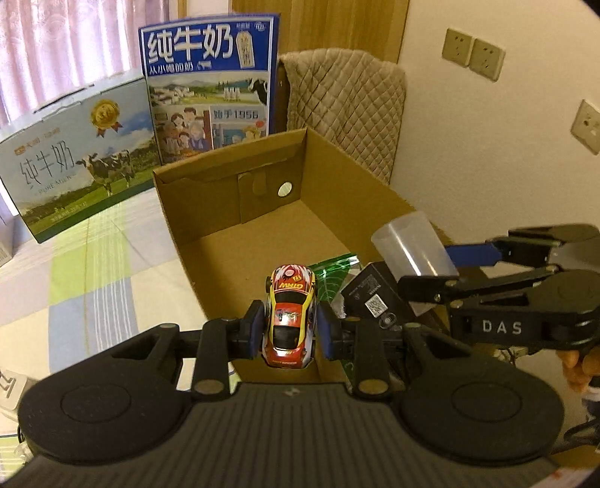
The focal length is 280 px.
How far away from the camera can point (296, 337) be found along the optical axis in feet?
0.448

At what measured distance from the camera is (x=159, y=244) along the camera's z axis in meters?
0.372

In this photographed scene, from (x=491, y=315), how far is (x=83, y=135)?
0.485m

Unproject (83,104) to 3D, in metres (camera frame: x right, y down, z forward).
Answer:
(-0.296, -0.190, 0.279)

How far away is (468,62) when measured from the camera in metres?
0.485

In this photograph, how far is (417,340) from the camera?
0.268ft

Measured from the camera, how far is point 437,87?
602mm

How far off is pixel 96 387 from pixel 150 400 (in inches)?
0.63

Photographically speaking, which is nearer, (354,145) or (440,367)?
(440,367)

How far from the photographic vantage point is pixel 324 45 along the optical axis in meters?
0.529

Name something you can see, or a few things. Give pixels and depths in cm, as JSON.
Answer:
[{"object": "black rectangular carton", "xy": [371, 296], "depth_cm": 24.6}, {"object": "pastel checked sheet", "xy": [94, 270], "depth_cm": 32.9}, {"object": "green patterned packet", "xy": [332, 273], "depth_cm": 31.9}, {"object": "open brown cardboard box", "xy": [261, 225], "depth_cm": 40.9}]

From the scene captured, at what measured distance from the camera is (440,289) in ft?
0.491

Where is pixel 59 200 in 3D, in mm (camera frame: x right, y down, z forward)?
(-379, -63, 335)

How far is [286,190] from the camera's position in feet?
1.393

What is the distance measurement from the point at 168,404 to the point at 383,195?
0.284 metres

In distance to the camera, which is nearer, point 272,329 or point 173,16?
point 272,329

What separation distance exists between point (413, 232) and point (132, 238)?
0.378 m
